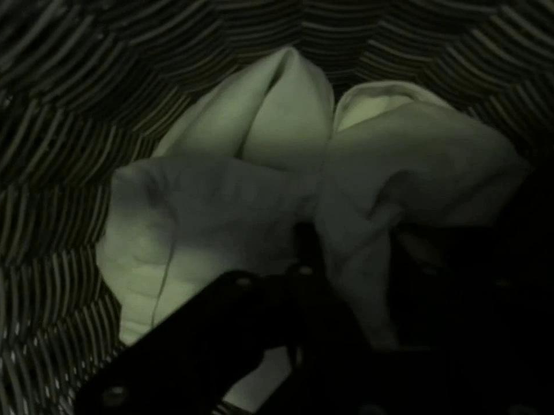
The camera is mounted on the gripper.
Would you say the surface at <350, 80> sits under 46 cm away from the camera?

yes

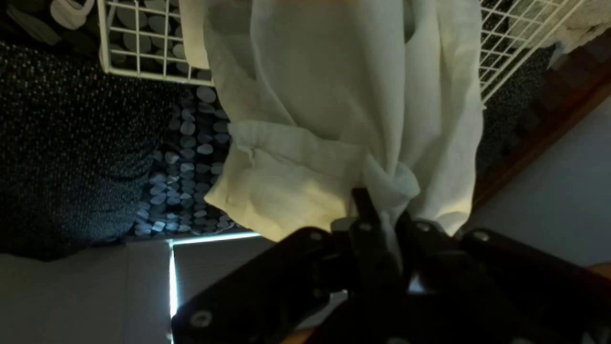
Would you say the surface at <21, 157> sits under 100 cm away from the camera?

yes

